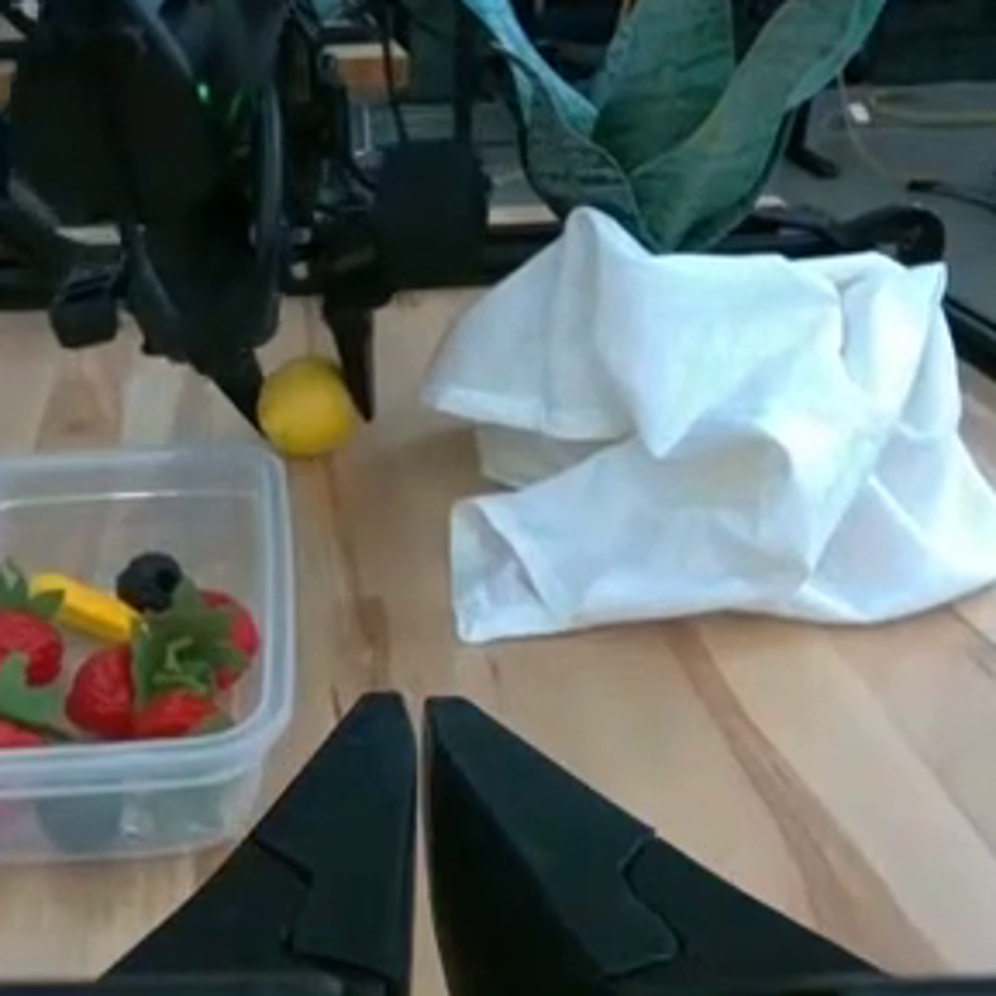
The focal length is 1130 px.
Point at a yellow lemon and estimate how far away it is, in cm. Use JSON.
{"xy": [308, 415], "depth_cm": 49.9}
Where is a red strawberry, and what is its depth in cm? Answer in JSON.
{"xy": [101, 704], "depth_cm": 32.2}
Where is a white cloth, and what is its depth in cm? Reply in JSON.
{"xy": [711, 398], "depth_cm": 39.5}
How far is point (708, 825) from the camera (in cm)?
31.6
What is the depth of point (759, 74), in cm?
36.5
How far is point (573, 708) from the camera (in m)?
0.36
